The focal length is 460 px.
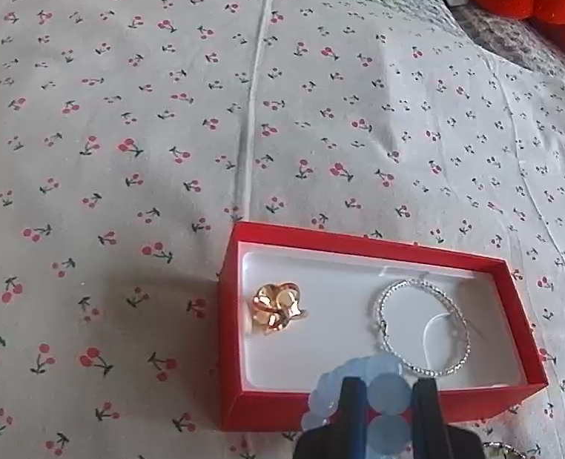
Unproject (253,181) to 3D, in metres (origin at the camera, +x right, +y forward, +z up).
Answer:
(-0.020, 0.318, 0.034)

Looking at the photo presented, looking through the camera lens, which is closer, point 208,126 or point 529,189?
point 208,126

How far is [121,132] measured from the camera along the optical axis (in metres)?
0.309

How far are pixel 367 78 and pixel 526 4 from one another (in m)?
0.529

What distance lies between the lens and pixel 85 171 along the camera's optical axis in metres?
0.286

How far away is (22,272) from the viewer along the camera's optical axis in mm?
232

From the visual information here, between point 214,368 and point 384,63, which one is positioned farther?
point 384,63

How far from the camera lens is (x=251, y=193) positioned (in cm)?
31.2

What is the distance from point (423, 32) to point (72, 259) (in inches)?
17.48

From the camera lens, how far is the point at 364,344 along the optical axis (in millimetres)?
232

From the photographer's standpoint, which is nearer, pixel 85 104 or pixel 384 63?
pixel 85 104

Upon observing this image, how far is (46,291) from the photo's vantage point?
0.229 m

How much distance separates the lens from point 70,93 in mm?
320

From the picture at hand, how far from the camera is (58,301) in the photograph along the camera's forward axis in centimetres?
22.8

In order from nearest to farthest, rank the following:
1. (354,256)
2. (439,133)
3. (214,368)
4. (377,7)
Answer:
(214,368)
(354,256)
(439,133)
(377,7)

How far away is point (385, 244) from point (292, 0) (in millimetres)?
309

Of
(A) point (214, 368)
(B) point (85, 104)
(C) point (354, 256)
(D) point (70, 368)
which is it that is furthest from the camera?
(B) point (85, 104)

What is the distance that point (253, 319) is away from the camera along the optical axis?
0.219 metres

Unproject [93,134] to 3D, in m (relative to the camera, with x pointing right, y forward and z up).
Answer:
(-0.137, 0.301, 0.068)

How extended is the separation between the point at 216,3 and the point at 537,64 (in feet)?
1.712

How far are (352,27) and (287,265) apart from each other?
12.08 inches

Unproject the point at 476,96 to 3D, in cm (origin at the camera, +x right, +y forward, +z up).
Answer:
(20.9, 46.4, 15.4)

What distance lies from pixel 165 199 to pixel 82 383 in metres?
0.128
